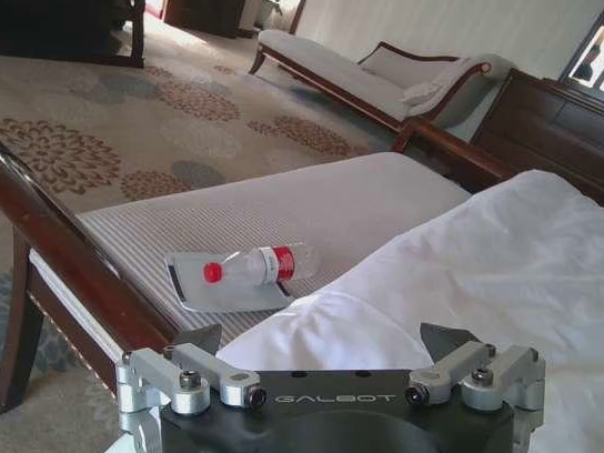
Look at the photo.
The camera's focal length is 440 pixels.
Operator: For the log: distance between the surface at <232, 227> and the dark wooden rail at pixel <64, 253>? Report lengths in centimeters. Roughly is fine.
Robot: About 43 cm.
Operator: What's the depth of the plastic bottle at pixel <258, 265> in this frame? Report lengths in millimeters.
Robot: About 720 mm.
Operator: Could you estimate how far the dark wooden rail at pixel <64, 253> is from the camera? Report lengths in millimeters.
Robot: About 470 mm.
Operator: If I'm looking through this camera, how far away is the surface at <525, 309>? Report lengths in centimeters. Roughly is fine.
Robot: About 64 cm.
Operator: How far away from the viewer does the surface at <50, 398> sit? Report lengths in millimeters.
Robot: About 925 mm.
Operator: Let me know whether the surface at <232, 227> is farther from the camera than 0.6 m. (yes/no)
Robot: Yes.
